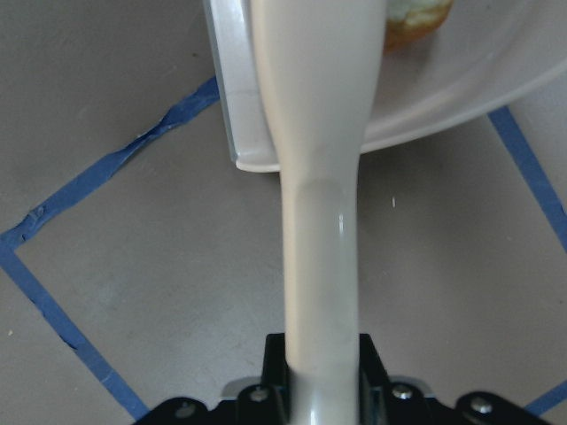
**Work out whether the spot at pixel column 287, row 29 or the spot at pixel column 136, row 176 is the more distant one. Answer in JSON.**
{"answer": "spot at pixel column 136, row 176"}

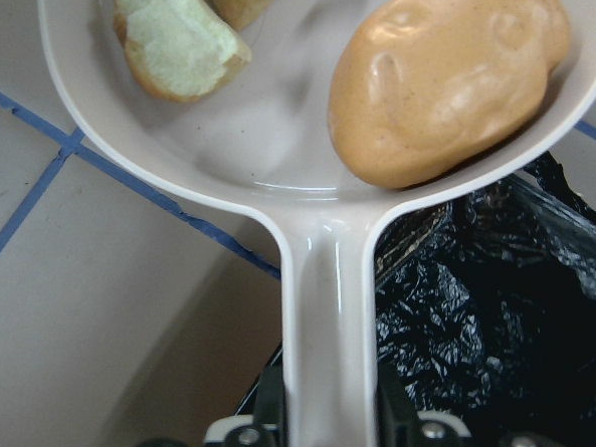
**Work out whether the spot at pixel column 593, row 155 or the spot at pixel column 121, row 149 is the more distant one. Answer in JSON.**
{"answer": "spot at pixel column 593, row 155"}

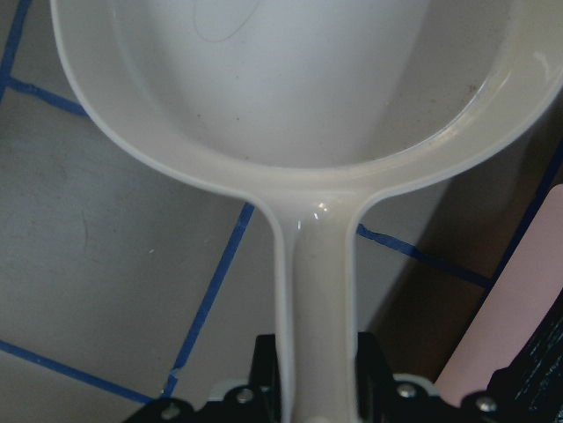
**Work out whether the spot at pixel column 209, row 29 or the spot at pixel column 530, row 196 is the more distant one. Answer in JSON.**
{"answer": "spot at pixel column 530, row 196"}

